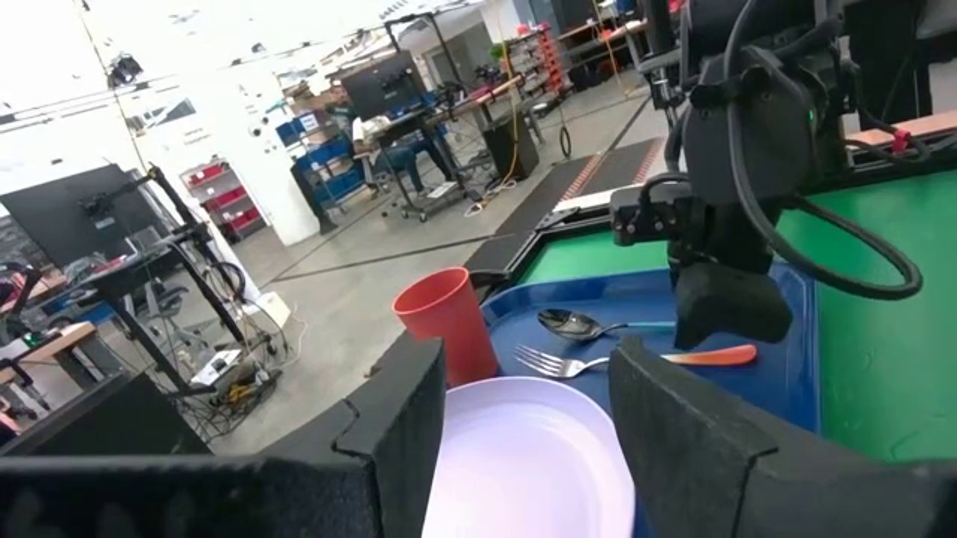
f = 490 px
the on-screen vertical direction for getting the fork near x=557, y=366 to the plate near x=533, y=478 is down
Direction to move the gripper sideways, toward the orange-red cup near x=437, y=311: left.
For the plate near x=533, y=478 versus the spoon near x=570, y=323 in the camera frame, the vertical direction is down.
